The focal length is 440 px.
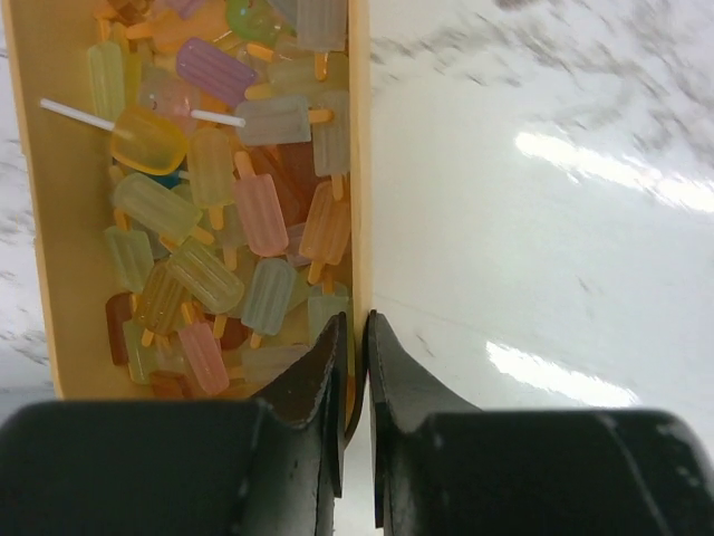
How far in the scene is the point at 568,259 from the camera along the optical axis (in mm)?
157

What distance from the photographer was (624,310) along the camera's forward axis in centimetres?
15.8

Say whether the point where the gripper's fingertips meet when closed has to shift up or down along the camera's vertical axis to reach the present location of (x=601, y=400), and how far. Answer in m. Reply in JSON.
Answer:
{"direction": "down", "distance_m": 0.031}

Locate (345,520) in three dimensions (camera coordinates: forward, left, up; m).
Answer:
(0.186, 0.008, -0.108)

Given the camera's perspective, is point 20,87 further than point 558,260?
No

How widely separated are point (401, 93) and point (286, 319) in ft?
0.294

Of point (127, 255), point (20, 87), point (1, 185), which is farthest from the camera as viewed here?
point (1, 185)

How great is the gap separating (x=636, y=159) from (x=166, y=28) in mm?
166

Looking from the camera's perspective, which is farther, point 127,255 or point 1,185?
point 1,185

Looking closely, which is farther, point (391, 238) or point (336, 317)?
point (391, 238)

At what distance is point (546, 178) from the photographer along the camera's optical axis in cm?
15.3

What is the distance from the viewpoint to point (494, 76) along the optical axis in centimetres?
15.0

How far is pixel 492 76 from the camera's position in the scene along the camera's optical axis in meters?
0.150

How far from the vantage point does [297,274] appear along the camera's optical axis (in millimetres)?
151

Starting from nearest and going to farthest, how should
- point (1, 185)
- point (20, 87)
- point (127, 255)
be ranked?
point (20, 87)
point (127, 255)
point (1, 185)

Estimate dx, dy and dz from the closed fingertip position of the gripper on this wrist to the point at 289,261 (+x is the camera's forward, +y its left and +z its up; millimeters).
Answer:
(2, 24, 21)

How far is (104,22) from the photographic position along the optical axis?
0.494 ft

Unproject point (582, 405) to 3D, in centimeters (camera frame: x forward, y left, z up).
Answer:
(16.6, -8.4, -5.2)

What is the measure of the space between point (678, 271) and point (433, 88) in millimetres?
108

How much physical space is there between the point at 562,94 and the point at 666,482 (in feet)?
0.483

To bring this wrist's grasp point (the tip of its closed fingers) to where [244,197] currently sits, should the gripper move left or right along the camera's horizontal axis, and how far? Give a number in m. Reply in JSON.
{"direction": "left", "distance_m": 0.039}

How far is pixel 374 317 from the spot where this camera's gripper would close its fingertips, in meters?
0.013

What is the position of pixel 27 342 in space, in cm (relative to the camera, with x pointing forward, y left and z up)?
(19.0, 14.8, -3.2)

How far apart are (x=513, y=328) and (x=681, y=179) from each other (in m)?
0.076

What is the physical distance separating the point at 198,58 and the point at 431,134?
83mm

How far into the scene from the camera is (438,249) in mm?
162

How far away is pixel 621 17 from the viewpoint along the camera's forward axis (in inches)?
5.59
